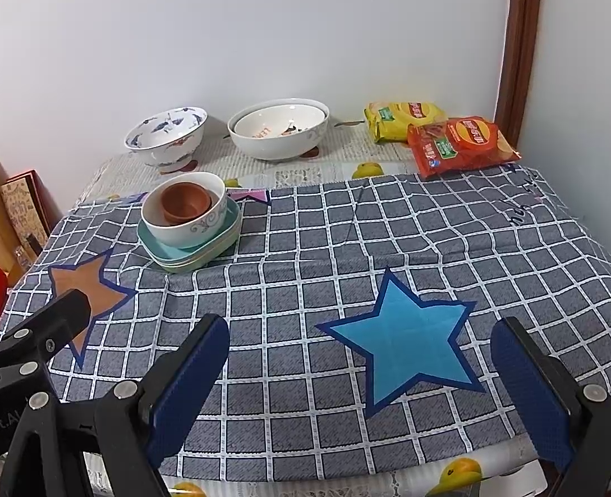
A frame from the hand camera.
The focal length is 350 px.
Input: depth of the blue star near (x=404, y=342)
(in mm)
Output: The blue star near (x=404, y=342) sits about 338 millimetres away.
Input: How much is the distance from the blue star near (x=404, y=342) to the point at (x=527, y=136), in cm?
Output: I'd say 64.7 centimetres.
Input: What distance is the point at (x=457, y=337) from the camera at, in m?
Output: I'd say 0.329 metres.
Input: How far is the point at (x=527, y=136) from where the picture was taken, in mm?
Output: Maybe 667 millimetres.
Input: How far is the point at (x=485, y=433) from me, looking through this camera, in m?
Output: 0.250 metres, roughly.
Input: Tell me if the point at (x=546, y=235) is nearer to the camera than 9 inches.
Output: No
